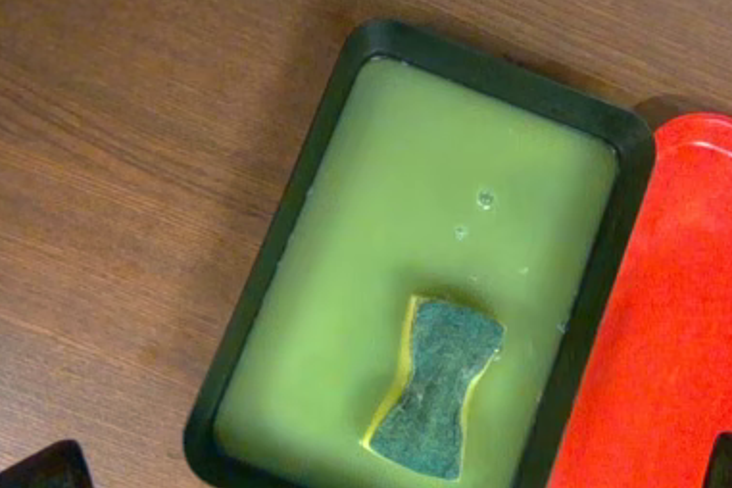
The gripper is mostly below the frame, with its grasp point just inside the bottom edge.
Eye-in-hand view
Counting only the direction the gripper points, the dark green tray at (383, 39) is ahead of the jaw tips by 313 millimetres.
The TCP must translate sideways to align with the dark green tray at (383, 39), by 12 millimetres to the left.
To be level with the sponge at (450, 335), the gripper must still advance 224 millimetres.
To line up with the sponge at (450, 335), the gripper must shift right.
